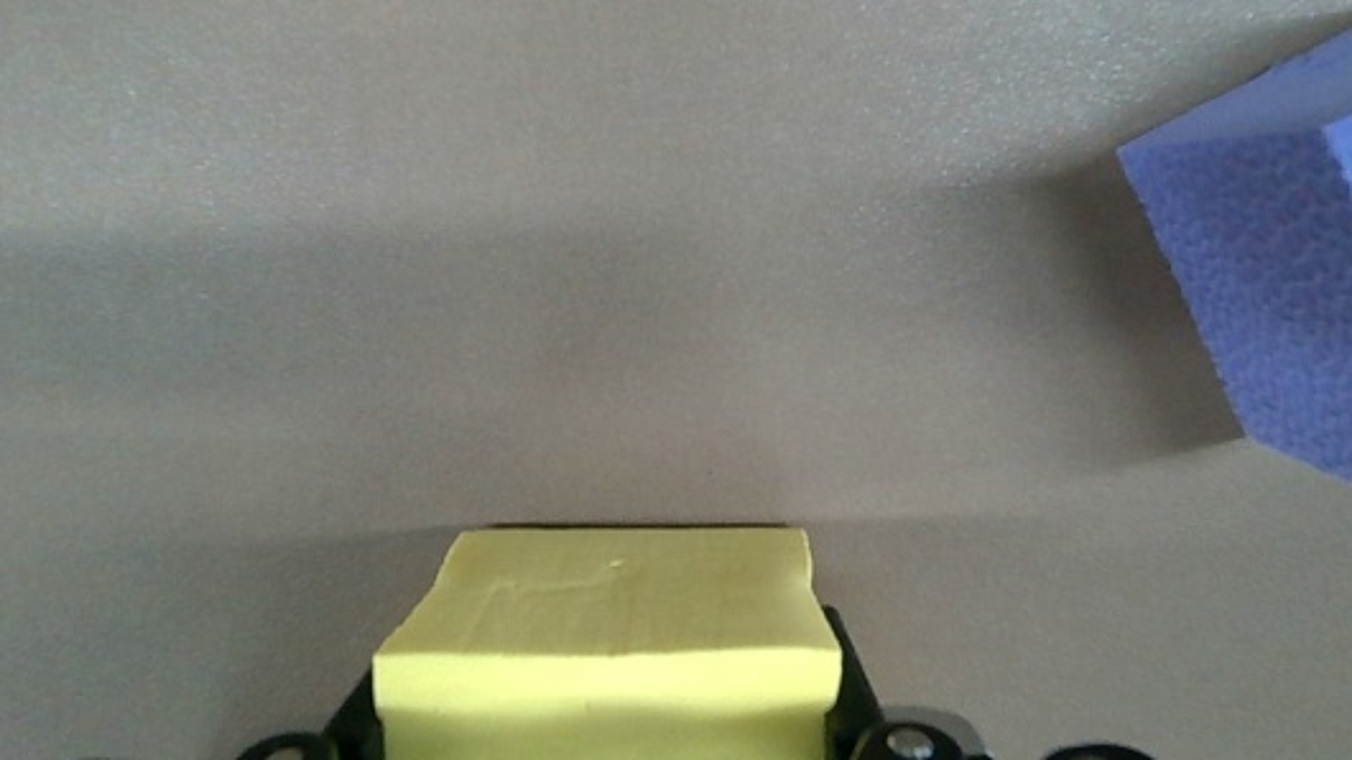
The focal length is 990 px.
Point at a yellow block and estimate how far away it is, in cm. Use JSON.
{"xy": [605, 697], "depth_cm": 12.4}
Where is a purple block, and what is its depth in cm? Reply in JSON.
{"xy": [1320, 200], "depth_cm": 12.4}
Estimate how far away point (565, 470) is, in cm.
18.2
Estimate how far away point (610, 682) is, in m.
0.12
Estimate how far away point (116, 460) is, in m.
0.18
